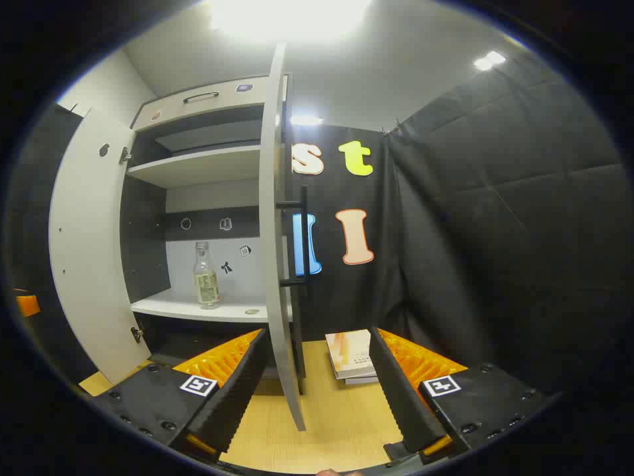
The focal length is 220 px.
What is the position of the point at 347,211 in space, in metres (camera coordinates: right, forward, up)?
(0.165, 1.115, 0.159)

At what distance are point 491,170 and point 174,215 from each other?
4.002 ft

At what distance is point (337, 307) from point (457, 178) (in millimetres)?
903

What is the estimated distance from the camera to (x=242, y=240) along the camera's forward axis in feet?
2.644

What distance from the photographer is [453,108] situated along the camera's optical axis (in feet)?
2.057

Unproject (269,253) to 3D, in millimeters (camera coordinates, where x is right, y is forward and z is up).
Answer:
(-45, 193, -16)

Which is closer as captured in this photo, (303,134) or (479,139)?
(479,139)

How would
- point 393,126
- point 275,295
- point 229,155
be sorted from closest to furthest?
point 275,295 < point 229,155 < point 393,126

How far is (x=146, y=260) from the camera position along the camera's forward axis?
572mm

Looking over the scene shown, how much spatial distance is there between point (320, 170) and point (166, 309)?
1.031m

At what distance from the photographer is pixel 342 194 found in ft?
3.689

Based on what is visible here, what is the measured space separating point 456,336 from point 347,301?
593 millimetres

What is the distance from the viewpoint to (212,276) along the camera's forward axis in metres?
0.549

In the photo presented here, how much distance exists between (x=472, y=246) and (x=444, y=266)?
197mm

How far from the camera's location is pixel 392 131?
3.809 feet

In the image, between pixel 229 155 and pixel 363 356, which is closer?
pixel 229 155

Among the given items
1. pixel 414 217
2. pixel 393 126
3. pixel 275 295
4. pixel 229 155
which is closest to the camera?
pixel 275 295

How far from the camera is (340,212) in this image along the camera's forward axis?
1104 mm

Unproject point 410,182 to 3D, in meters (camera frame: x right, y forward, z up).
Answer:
(0.513, 1.044, 0.351)

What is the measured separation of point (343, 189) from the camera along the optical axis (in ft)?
3.715

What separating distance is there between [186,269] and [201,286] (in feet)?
0.917

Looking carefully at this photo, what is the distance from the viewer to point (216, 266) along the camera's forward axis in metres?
0.766

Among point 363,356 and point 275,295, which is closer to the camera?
point 275,295
